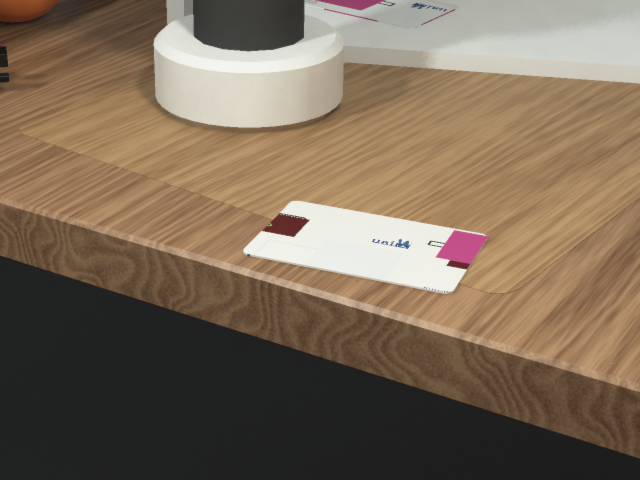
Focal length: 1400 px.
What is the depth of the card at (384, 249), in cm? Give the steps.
Actual span ~ 8.6 cm
Opposite edges: (265, 227), (470, 265)
Span in pixels = sqrt((470 - 265)**2 + (265 - 227)**2) = 208 px
Distance from the camera = focal length * actual span / span in pixels = 1400 * 8.6 / 208 = 57.9 cm
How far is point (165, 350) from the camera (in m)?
1.69
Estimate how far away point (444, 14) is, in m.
0.81
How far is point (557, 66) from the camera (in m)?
0.74
